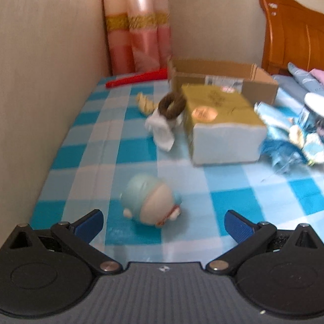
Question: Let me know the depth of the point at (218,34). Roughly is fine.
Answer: Approx. 98 centimetres

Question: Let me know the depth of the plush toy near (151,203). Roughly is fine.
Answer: Approx. 15 centimetres

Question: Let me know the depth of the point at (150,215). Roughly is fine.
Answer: Approx. 15 centimetres

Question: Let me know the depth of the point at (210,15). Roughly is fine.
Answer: Approx. 89 centimetres

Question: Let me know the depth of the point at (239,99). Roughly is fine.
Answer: Approx. 25 centimetres

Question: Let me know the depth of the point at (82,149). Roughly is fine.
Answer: Approx. 28 centimetres

